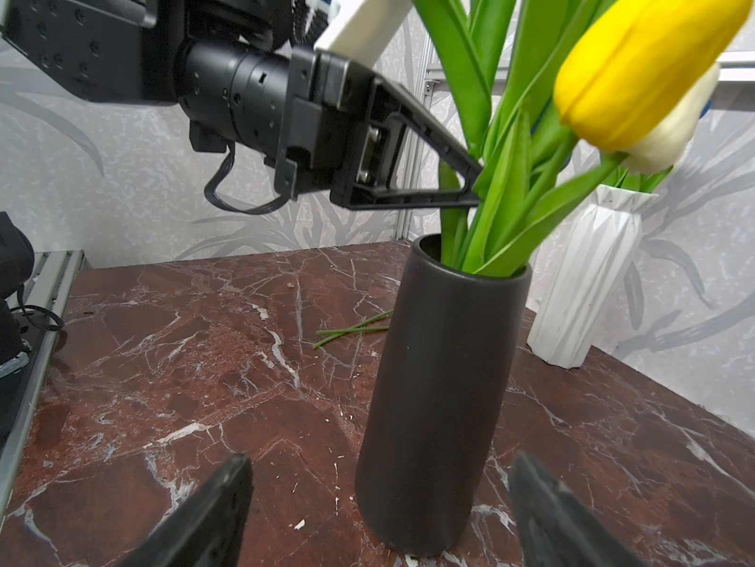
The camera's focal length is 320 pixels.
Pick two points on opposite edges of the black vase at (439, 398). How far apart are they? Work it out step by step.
Physical span: about 8.0 cm
Opposite edges: (375, 382), (499, 414)
Span in pixels = sqrt((499 - 375)^2 + (414 - 382)^2) = 128 px
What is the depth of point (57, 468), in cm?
26.1
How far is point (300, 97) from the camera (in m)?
0.149
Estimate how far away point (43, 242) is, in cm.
55.4
